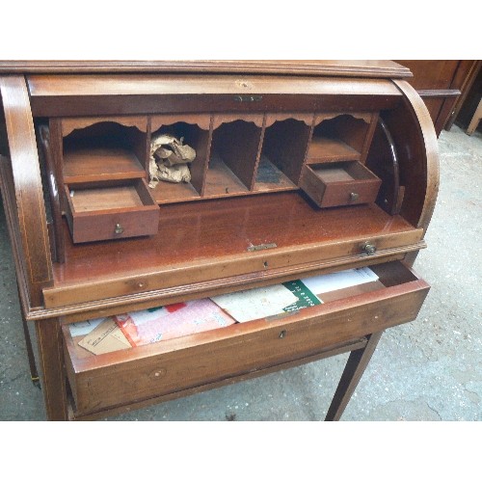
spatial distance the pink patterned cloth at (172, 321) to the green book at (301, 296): 0.31 metres
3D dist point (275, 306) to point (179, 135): 0.45 metres
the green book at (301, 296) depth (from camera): 1.75 metres
